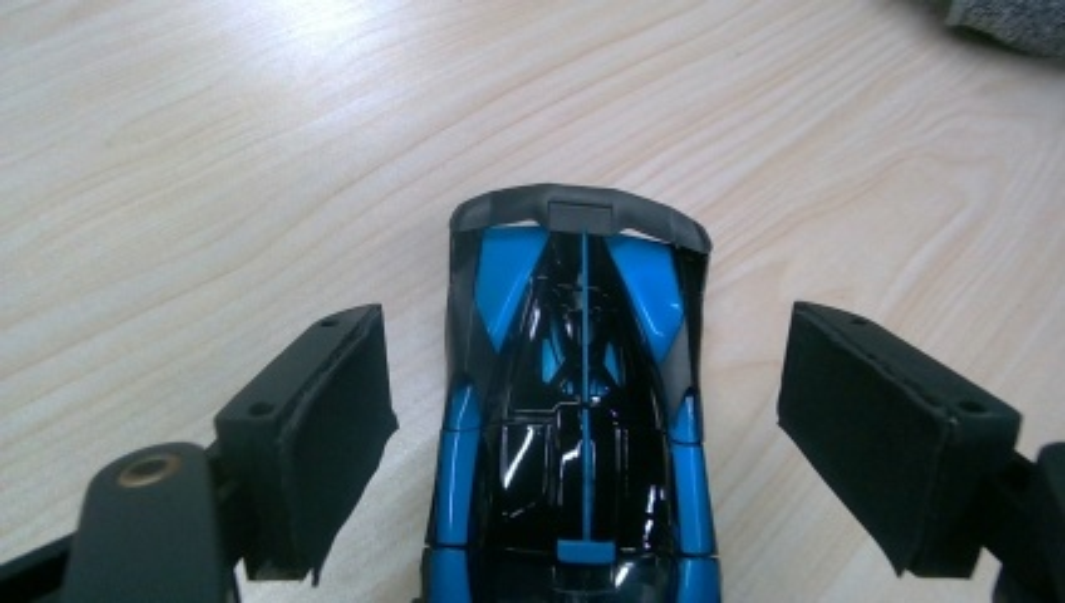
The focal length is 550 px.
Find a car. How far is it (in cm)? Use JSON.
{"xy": [571, 327], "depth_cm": 13.2}
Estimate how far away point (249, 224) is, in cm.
16.8
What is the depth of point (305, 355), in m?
0.08
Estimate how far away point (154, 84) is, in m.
0.19
